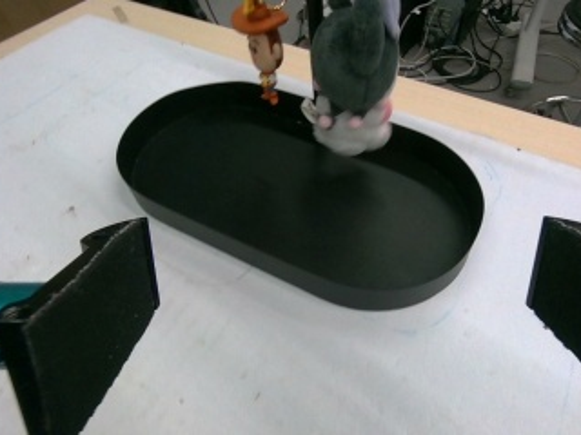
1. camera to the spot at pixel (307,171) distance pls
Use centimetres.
About 33.5 centimetres from the camera.
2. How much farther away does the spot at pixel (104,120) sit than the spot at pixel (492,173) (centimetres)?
8.9 centimetres behind.
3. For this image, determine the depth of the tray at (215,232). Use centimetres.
Depth: 27.3 centimetres.
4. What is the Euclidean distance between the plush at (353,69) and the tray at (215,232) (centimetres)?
I'd say 14.0 centimetres.
